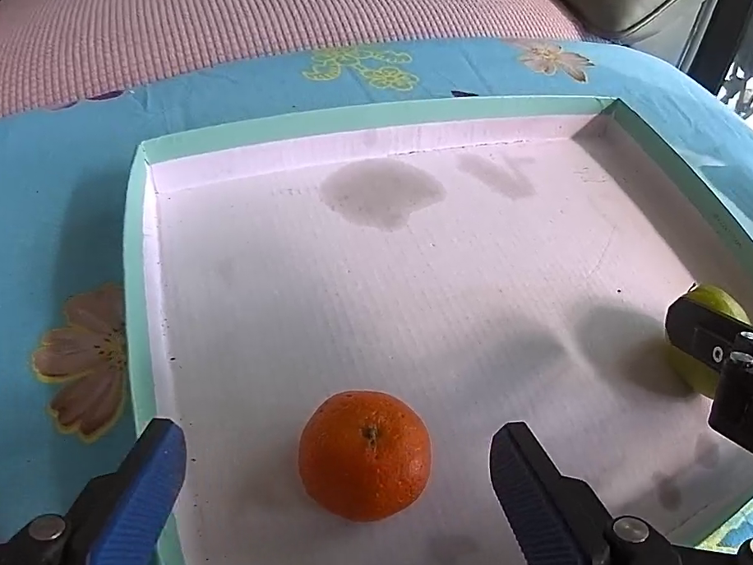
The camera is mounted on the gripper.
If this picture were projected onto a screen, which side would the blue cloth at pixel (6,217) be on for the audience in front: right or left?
left
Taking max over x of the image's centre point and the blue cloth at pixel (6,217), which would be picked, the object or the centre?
the centre
